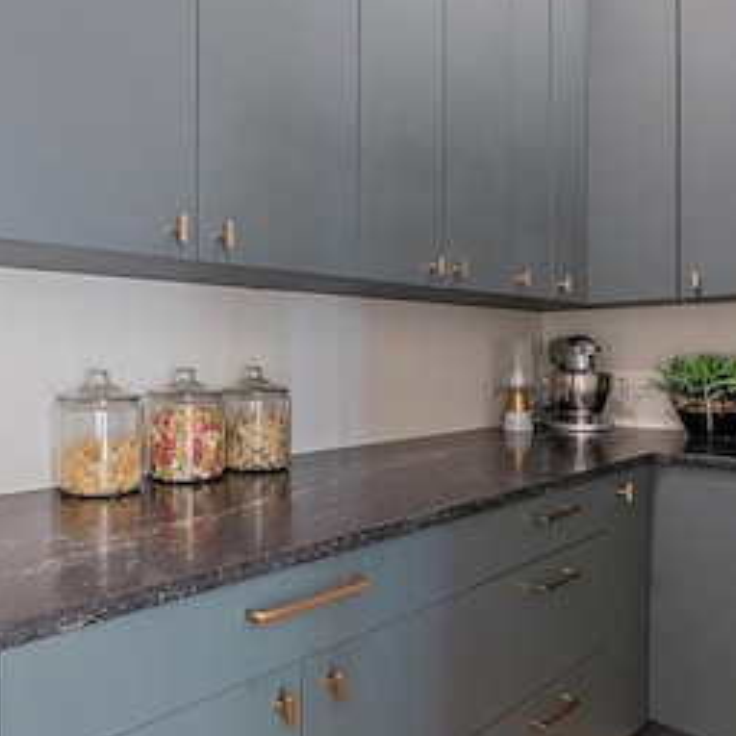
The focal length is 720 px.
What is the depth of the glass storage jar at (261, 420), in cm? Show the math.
Edges: (257, 365), (257, 473)
Actual span ≈ 27.3 cm
Span in pixels = 473 - 365 = 108 px
Distance = focal length · actual span / span in pixels = 720 · 27.3 / 108 = 182.0 cm
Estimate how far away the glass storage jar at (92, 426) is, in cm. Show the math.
Edges: (98, 368), (98, 498)
Actual span ≈ 27.6 cm
Span in pixels = 498 - 368 = 130 px
Distance = focal length · actual span / span in pixels = 720 · 27.6 / 130 = 152.9 cm
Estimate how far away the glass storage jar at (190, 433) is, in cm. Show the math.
Edges: (185, 367), (185, 484)
Actual span ≈ 27.1 cm
Span in pixels = 484 - 367 = 117 px
Distance = focal length · actual span / span in pixels = 720 · 27.1 / 117 = 166.8 cm
